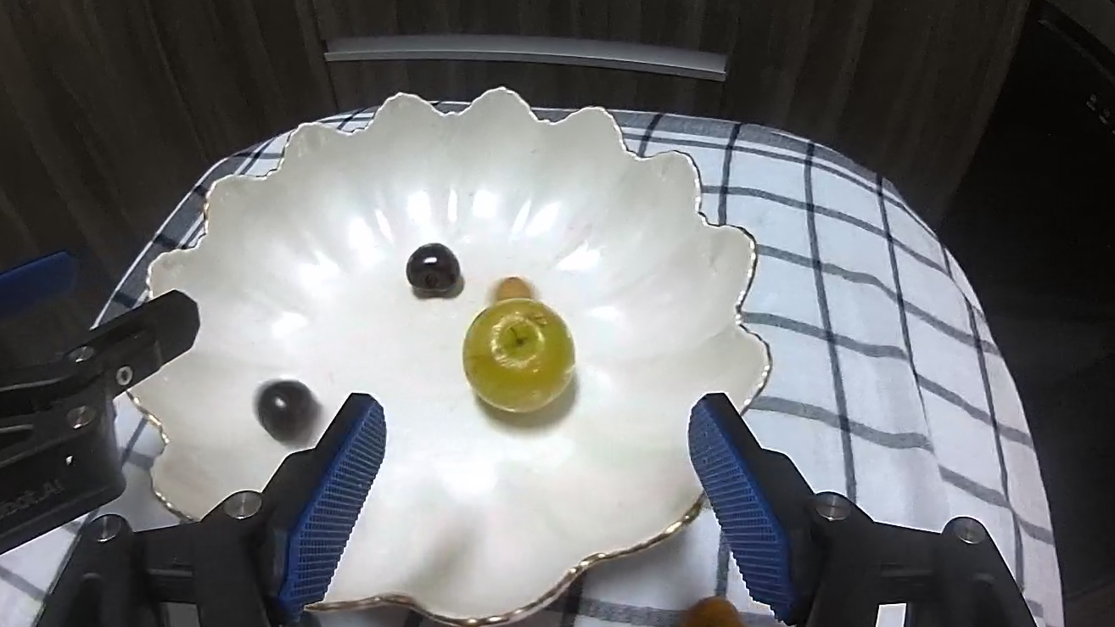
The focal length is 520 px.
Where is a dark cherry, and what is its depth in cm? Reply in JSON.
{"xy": [433, 267], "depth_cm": 26.9}
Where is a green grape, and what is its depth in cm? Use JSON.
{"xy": [518, 344], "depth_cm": 20.9}
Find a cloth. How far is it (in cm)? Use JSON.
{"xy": [890, 398], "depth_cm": 21.8}
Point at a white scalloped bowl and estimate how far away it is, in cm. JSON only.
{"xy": [484, 509], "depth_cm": 19.9}
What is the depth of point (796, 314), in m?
0.27
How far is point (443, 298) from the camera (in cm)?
28.0
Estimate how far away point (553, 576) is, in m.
0.14
